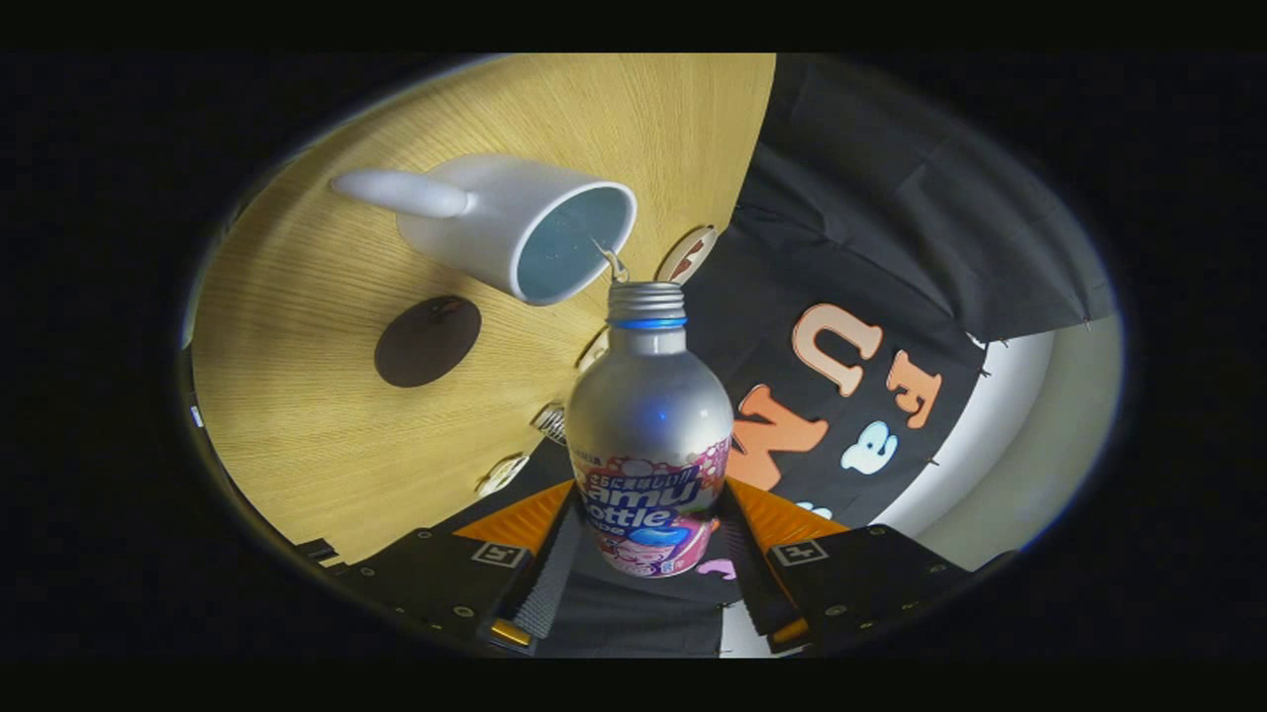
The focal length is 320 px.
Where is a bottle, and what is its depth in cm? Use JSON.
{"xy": [648, 435], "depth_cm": 10.3}
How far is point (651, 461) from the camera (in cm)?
10.4
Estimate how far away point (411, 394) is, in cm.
22.0
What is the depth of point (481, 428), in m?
0.391
